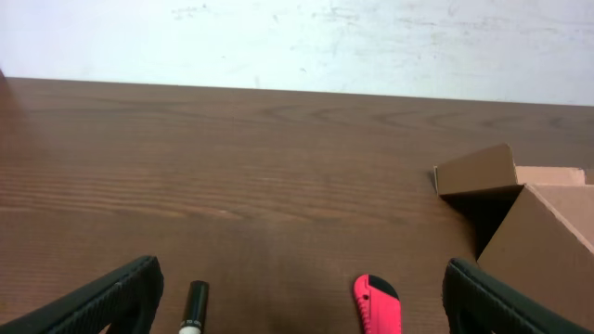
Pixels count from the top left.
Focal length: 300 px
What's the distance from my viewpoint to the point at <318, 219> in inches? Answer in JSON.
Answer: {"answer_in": 12.9}
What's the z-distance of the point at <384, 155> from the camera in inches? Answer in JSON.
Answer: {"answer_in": 17.1}
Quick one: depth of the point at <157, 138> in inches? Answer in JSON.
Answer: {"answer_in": 17.0}
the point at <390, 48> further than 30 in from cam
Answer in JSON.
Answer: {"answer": false}
